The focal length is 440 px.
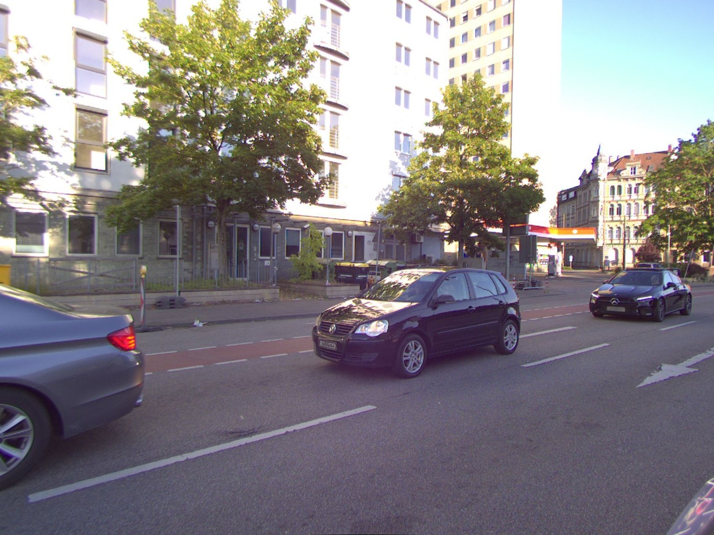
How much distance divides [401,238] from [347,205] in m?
4.10

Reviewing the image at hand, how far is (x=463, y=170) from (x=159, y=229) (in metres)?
15.8

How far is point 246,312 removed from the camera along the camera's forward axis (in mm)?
13011

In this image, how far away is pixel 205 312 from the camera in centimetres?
1275

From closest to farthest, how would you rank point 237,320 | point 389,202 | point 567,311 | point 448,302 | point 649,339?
point 448,302, point 649,339, point 237,320, point 567,311, point 389,202

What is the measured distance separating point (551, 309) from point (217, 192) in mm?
11811

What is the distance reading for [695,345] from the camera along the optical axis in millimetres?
8071

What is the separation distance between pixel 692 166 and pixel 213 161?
50.5 metres

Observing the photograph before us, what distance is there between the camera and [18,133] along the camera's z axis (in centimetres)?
1063

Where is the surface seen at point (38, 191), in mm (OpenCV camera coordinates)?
(-11511, -2632, 16206)

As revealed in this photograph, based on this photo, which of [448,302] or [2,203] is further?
[2,203]

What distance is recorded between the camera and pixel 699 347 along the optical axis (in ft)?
25.9

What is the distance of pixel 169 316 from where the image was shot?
1182 centimetres

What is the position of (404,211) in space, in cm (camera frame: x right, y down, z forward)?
(258, -288, 2368)

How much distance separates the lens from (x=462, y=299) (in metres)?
6.67

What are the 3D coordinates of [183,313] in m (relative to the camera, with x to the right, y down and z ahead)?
(-4.85, 1.23, 12.50)

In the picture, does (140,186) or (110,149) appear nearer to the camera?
(110,149)

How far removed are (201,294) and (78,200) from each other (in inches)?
269

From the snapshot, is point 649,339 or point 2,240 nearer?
point 649,339

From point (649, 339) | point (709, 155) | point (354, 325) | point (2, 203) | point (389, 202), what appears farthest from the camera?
point (709, 155)

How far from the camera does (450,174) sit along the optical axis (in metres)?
21.6

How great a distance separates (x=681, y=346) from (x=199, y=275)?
15578mm

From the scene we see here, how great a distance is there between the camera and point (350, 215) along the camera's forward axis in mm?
25883
